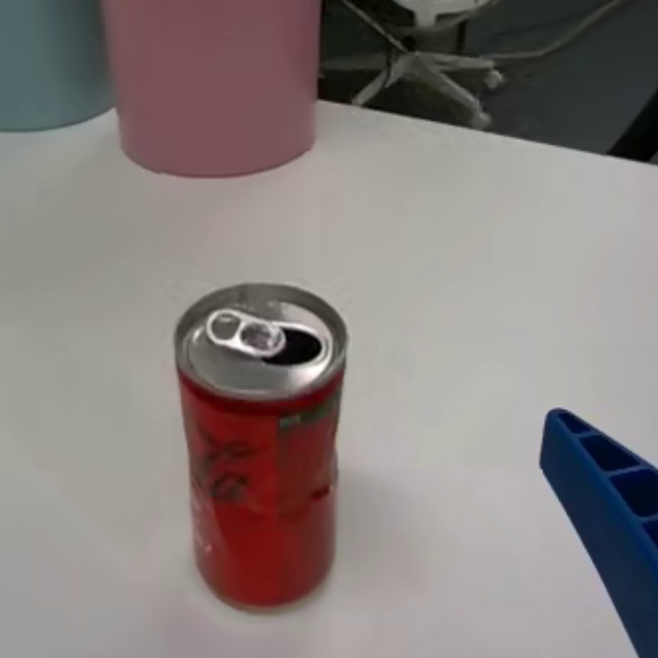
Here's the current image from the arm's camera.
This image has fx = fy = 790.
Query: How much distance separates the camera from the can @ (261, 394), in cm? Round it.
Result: 21 cm
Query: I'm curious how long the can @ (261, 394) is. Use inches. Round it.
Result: 4 in
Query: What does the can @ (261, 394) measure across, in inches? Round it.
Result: 2 in
